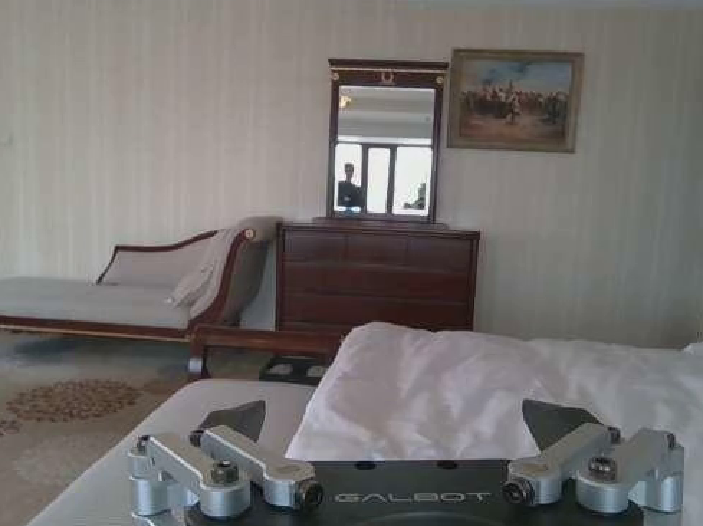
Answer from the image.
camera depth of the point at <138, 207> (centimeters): 376.2
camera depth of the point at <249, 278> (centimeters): 334.0
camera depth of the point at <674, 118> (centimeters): 346.8
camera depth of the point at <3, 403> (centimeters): 258.6
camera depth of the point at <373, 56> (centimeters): 356.8
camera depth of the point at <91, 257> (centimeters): 381.2
